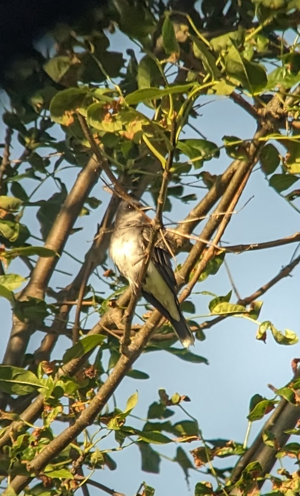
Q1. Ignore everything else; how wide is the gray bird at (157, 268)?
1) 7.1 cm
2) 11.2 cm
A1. 1

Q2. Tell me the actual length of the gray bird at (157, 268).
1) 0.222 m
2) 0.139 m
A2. 1

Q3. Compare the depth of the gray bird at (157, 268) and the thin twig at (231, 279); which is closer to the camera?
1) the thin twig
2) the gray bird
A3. 1

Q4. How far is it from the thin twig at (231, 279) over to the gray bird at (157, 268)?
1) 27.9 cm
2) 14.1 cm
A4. 1

